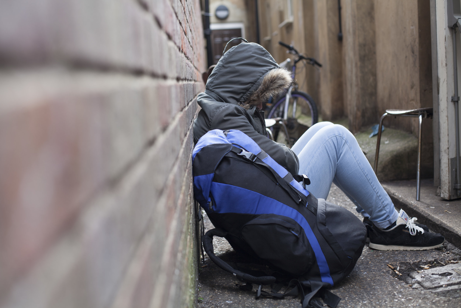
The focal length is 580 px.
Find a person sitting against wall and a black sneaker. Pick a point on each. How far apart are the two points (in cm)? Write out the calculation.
Person sitting against wall: at (310, 150), depth: about 228.4 cm
Black sneaker: at (404, 236), depth: about 235.0 cm
Difference in the image plane: about 52.3 cm
Depth difference = 235.0 - 228.4 = 6.6 cm
Distance = sqrt(difference in the image plane^2 + depth difference^2) = sqrt(52.3^2 + 6.6^2) = 52.7 cm
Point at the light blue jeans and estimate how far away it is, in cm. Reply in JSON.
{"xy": [343, 170], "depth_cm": 229.4}
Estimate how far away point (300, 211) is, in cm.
193.3
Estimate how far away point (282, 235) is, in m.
1.90
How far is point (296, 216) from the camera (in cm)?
192.4
